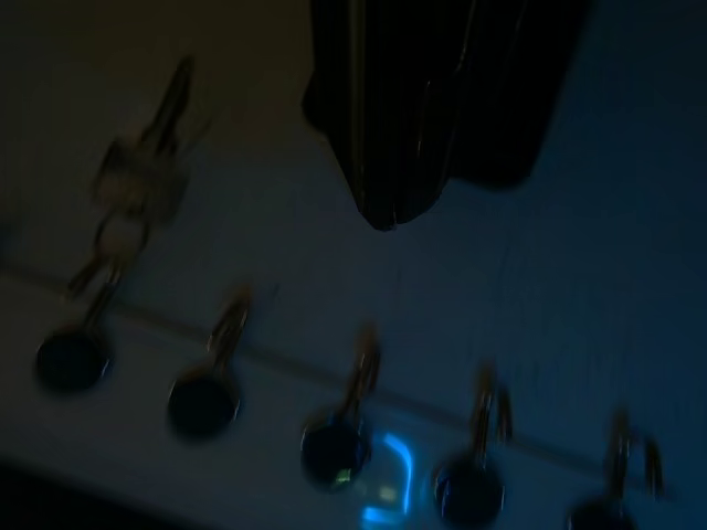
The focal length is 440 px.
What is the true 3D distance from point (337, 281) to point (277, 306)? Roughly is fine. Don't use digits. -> Twenty-two millimetres
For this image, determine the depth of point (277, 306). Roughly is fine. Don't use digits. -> One hundred forty-five millimetres
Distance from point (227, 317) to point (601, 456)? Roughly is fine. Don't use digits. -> One hundred thirty-four millimetres
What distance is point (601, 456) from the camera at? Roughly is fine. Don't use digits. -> One hundred forty-six millimetres
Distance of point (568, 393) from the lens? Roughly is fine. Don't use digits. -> One hundred forty-seven millimetres
